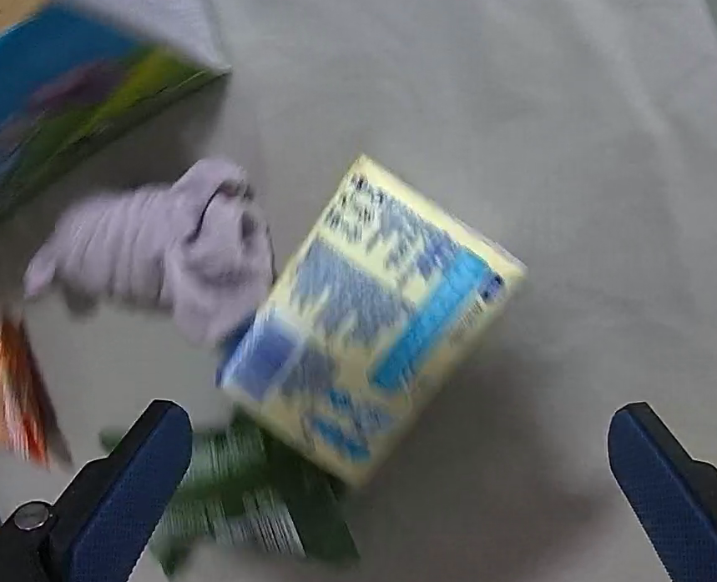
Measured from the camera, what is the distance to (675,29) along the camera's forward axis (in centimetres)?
18.2

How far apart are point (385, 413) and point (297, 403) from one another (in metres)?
0.035

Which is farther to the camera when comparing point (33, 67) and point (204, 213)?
point (204, 213)

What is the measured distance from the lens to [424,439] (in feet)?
0.735

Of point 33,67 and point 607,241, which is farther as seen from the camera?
point 607,241

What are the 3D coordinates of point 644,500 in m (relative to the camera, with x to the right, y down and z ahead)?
(0.062, 0.048, 0.095)

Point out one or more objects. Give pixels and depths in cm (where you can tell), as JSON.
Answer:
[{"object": "yellow-blue tissue pack", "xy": [379, 318]}, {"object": "sock", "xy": [159, 252], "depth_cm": 20.3}]

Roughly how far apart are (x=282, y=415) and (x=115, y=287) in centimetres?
9.6

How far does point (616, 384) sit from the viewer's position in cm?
20.8

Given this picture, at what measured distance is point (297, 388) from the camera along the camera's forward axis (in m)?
0.200

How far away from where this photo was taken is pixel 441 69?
0.665ft

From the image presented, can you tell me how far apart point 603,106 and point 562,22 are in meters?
0.042

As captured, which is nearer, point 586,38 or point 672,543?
point 672,543

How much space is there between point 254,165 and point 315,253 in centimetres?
5.5

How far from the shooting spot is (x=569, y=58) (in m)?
0.193

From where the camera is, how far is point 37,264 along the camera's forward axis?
222mm

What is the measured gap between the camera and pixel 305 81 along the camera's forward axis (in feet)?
0.693

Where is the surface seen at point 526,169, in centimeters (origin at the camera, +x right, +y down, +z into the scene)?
(7.0, -5.0, 20.3)
